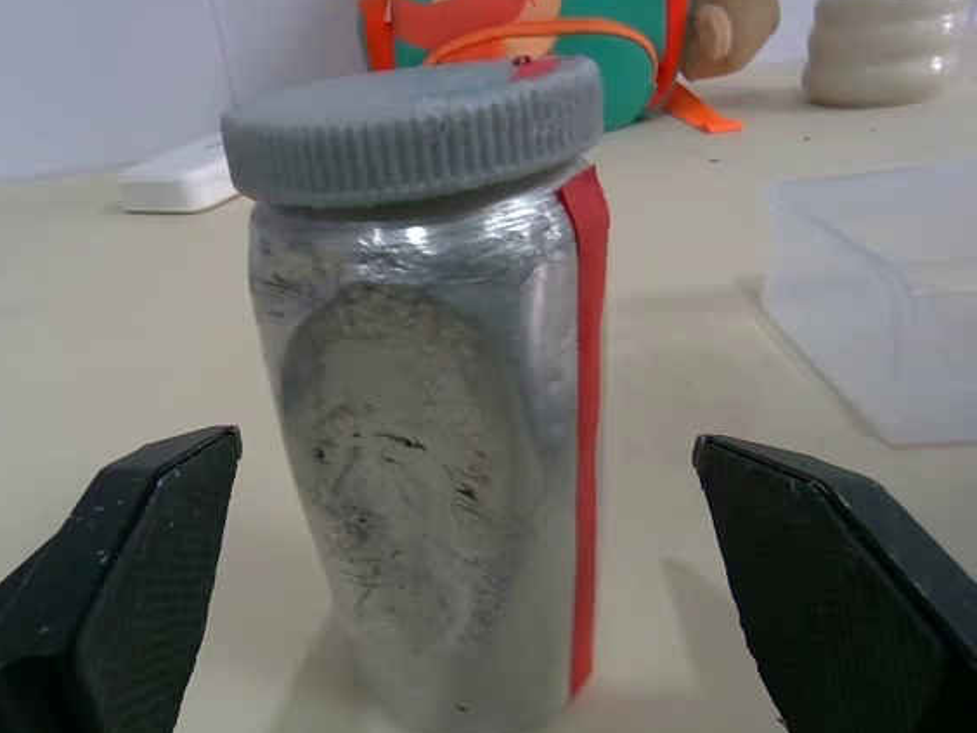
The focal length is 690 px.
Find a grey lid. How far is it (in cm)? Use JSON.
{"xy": [413, 132], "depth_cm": 7.4}
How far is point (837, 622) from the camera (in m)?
0.069
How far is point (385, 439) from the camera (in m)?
0.092
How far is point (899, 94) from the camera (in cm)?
51.5
